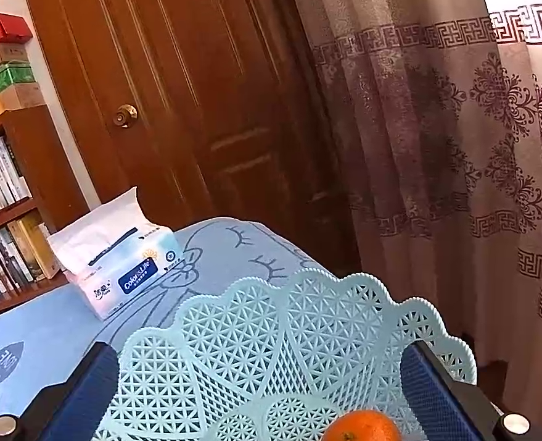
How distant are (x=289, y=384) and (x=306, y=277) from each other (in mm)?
71

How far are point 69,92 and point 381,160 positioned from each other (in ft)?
3.19

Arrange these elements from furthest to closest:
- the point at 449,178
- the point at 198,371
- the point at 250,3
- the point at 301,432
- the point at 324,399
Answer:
the point at 250,3
the point at 449,178
the point at 198,371
the point at 324,399
the point at 301,432

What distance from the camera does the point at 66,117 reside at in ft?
3.57

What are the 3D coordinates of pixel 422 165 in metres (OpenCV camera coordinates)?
(0.312, -0.116, 0.732)

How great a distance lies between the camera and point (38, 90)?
3.392 ft

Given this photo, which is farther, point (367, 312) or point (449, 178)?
point (449, 178)

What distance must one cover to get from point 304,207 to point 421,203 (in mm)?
524

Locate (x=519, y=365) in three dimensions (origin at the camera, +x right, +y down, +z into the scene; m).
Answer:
(0.534, 0.297, 0.639)

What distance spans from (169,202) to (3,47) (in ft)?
2.51

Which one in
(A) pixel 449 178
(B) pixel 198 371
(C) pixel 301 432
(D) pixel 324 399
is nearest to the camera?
(C) pixel 301 432

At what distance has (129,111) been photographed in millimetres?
1096

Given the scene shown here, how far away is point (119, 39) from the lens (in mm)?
1020

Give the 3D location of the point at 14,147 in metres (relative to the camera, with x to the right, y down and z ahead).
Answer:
(-0.714, -0.215, 0.875)

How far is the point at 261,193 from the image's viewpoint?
4.004ft

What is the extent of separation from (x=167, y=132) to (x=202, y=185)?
205 millimetres

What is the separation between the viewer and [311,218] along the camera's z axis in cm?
125.9

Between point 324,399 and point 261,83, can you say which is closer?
point 324,399

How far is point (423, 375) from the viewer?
9.2 centimetres

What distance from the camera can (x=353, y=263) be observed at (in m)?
1.32

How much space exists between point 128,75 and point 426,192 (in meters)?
0.91

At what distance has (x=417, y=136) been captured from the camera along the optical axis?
710 mm

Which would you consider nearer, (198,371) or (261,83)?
(198,371)
